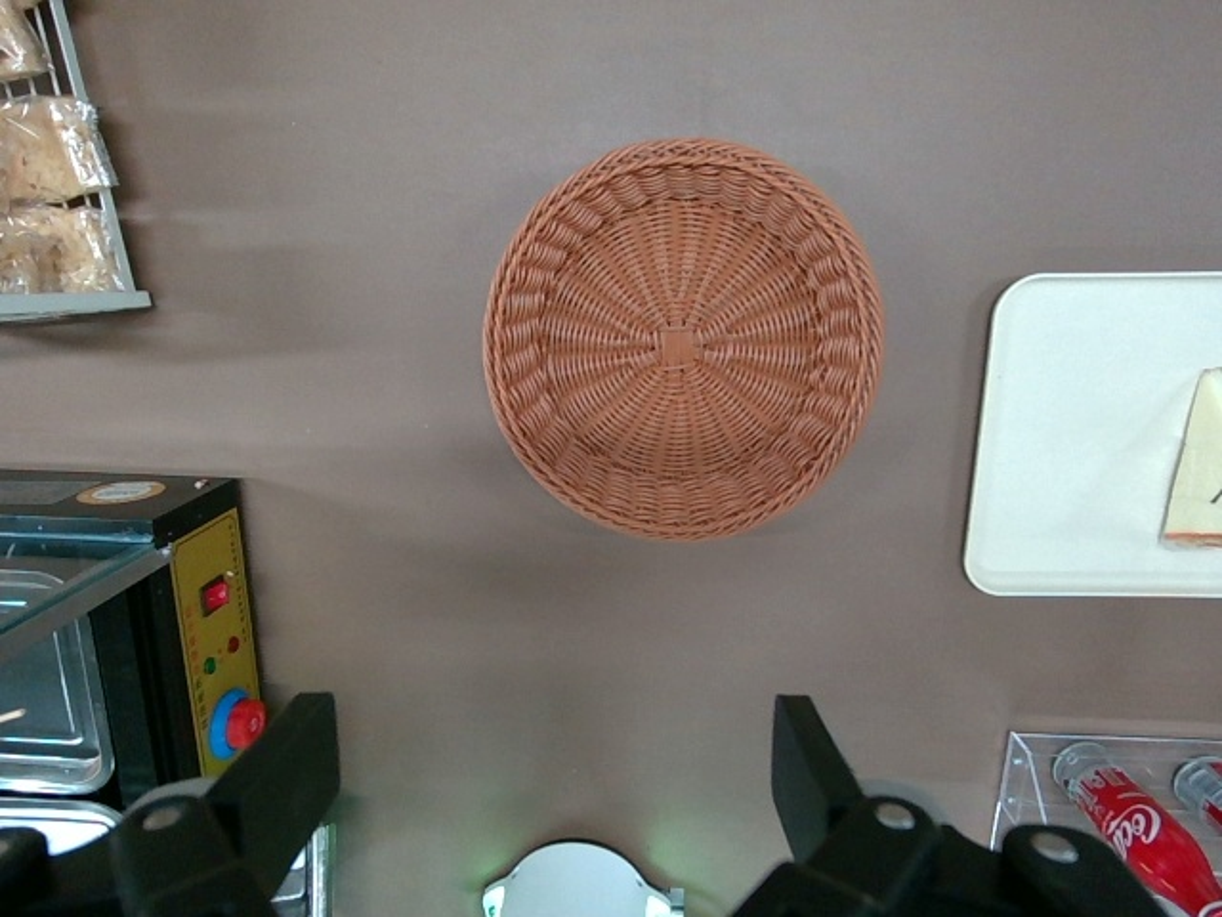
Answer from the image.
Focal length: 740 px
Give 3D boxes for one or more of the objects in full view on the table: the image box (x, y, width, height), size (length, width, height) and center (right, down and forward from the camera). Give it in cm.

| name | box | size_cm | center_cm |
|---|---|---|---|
| round wicker basket | [485, 139, 397, 402] | [28.4, 27.9, 5.9] | [5.3, -8.4, 57.0] |

